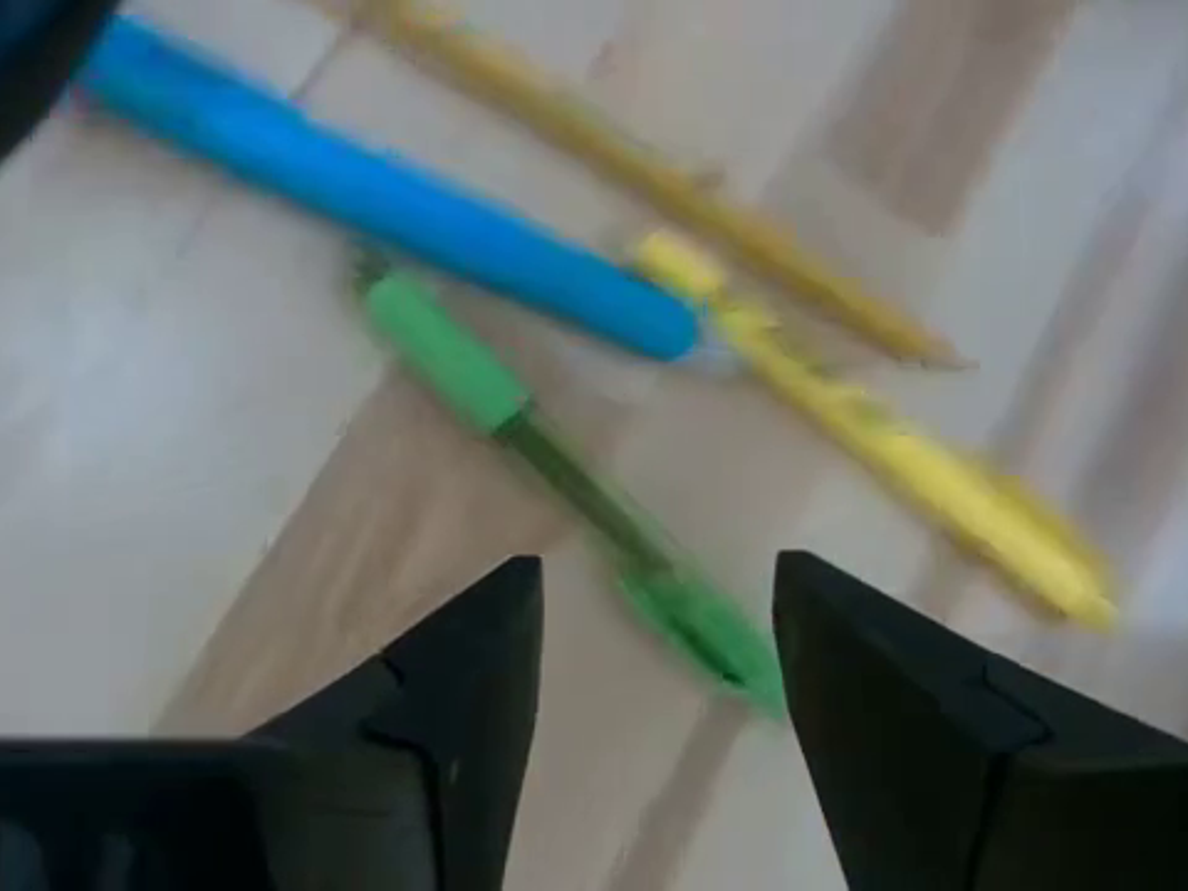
1. Which border of the image, right or left, is nearer to the blue pen at (x=152, y=77)?
left
2. A card covers exactly one half of the image, right or left. Which half must it be if the blue pen at (x=152, y=77) is showing?
right
3. Would it be wrong to deny that the green pen at (x=691, y=615) is to the left of the green rubber grip, from the camera's perspective?
no
4. If the green pen at (x=691, y=615) is tapped gently on its left side as the camera sees it, so it shifts a bit, are the green rubber grip and the green pen at (x=691, y=615) closer together or further apart afterwards?
further apart
